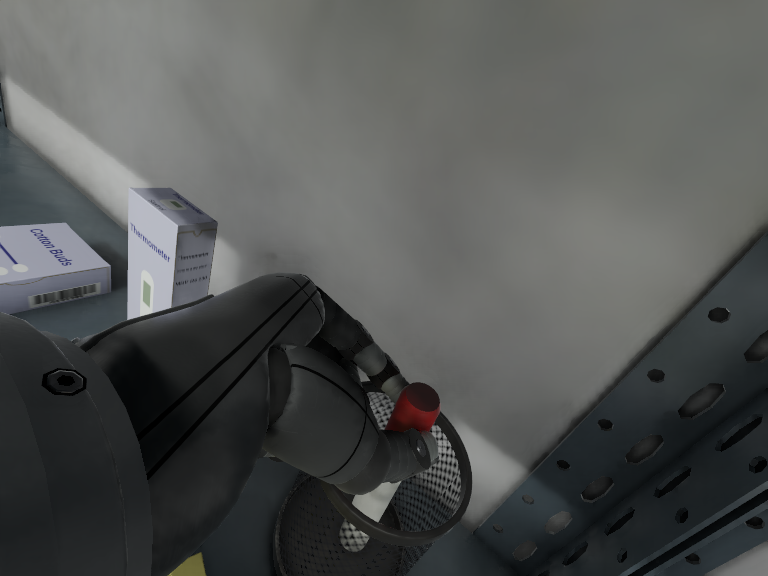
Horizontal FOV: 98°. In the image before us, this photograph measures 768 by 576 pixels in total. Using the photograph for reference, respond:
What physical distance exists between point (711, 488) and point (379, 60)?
0.266 m

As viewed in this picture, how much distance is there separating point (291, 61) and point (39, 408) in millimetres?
260

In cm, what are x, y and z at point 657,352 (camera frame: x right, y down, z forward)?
(13.2, 3.1, 16.1)

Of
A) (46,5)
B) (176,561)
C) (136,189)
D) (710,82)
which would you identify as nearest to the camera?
(176,561)

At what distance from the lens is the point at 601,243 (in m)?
0.166

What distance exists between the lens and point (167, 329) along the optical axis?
0.198ft

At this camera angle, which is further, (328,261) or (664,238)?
(328,261)

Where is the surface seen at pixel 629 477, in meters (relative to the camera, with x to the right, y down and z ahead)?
(0.133, 0.103, 0.181)

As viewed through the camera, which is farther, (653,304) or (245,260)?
(245,260)

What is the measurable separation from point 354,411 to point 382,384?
7.1 cm

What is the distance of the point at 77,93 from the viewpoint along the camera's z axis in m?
0.388

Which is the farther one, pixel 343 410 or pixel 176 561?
pixel 343 410

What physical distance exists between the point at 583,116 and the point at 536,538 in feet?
0.828

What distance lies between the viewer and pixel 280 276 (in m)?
0.107

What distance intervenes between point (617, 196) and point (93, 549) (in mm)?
199

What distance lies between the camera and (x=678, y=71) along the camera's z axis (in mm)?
138

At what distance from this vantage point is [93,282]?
0.292 m

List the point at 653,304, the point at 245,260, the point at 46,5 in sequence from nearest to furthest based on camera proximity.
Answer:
the point at 653,304 < the point at 245,260 < the point at 46,5

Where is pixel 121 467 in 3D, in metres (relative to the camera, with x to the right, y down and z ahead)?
(-0.032, 0.022, 0.040)

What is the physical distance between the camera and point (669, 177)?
0.147 m

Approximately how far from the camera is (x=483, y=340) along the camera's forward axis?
0.210 meters

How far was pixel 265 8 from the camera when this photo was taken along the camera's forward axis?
23.1 cm

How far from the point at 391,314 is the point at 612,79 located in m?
0.173
